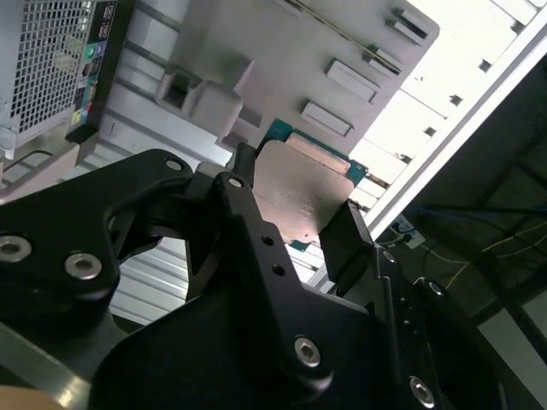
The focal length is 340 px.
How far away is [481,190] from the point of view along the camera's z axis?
1280 mm

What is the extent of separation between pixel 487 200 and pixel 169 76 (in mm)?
1360

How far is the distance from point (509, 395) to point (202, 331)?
7.5cm

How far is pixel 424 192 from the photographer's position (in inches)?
51.40

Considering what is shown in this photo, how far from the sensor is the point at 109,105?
1.226 ft

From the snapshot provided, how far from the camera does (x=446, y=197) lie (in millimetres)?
1307

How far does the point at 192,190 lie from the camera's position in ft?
0.347

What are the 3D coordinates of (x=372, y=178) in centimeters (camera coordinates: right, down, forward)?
(12.2, -3.1, 41.2)

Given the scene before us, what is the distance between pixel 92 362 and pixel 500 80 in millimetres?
420

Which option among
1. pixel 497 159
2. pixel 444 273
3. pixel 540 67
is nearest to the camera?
pixel 540 67

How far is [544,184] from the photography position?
126.3 cm

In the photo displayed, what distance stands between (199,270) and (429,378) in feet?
0.212

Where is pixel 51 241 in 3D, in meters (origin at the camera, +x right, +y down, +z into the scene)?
(-0.040, 0.007, 0.061)

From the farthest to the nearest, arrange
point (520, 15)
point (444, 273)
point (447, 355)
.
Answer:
point (444, 273), point (520, 15), point (447, 355)

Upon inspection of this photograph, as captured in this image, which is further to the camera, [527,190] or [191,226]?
[527,190]

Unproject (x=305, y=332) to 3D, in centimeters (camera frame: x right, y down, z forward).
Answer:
(0.6, 2.5, 6.5)

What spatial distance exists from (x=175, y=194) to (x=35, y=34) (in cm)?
20.5

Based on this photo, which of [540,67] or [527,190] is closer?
[540,67]

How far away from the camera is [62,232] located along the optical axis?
6.4 cm

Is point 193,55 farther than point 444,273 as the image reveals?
No

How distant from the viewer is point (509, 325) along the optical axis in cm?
158.8

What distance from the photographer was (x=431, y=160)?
39.3 cm

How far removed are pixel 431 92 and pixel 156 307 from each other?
497mm
